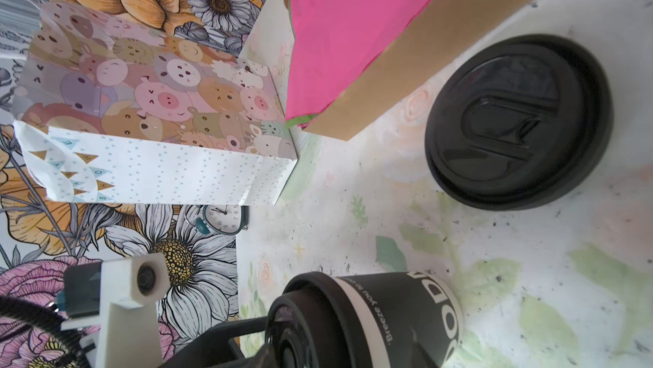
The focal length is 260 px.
end effector to the black lid seen at (518, 126) axial: 0.073 meters
wrist cam up-down from the gripper's centerline to the black lid seen at (518, 126): up by 0.064 meters
fingertip-to-black lid seen at (518, 126) lateral offset: right by 0.090 meters
